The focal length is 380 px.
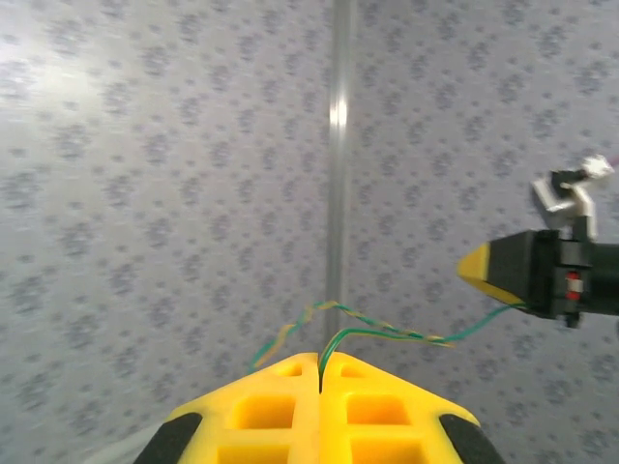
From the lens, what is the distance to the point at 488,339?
712mm

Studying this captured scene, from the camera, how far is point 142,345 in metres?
0.590

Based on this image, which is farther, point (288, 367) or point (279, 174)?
point (279, 174)

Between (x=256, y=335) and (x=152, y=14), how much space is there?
0.589 metres

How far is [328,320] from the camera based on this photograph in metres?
0.933

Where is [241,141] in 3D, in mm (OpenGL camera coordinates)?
(-134, 167, -696)

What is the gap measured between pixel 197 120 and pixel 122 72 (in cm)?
13.0

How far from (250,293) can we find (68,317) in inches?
12.50

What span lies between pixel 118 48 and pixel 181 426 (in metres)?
0.599

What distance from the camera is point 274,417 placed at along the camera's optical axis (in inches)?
2.88

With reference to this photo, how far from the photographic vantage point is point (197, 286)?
657 mm

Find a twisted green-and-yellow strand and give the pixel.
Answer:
(386, 333)

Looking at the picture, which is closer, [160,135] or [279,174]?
[160,135]

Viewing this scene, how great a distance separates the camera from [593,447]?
0.615m

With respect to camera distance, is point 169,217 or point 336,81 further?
point 336,81

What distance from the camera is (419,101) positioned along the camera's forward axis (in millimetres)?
765

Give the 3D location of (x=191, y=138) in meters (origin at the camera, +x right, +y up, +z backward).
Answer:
(-0.202, 0.154, -0.620)

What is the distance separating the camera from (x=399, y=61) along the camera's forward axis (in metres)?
0.784
